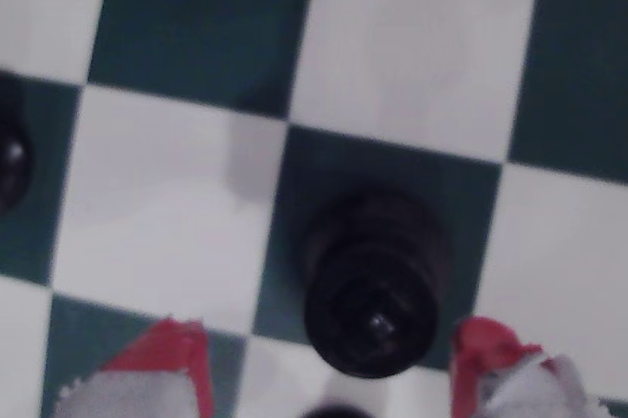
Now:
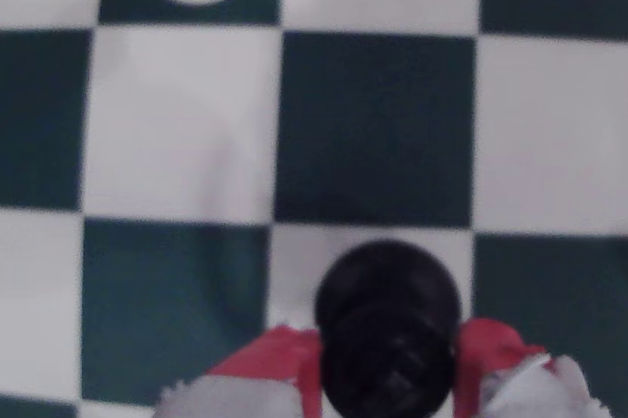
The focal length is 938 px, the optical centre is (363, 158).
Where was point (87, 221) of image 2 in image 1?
[293, 129]
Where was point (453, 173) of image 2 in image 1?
out of view
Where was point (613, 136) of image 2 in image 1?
out of view
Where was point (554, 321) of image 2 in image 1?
out of view
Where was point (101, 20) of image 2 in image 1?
out of view
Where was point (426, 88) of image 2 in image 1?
out of view
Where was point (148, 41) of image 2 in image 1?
out of view
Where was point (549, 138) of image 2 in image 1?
out of view
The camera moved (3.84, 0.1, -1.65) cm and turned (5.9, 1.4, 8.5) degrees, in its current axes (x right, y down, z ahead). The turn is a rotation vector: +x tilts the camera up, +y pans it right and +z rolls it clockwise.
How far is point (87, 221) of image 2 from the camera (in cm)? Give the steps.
Match in image 1: (293, 129)
Lens distortion: too large to triangulate
Depth by eye ≈ 17.5 cm
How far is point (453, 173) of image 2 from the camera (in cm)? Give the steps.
Match in image 1: out of view, so can't triangulate
Depth by eye ≈ 17.5 cm
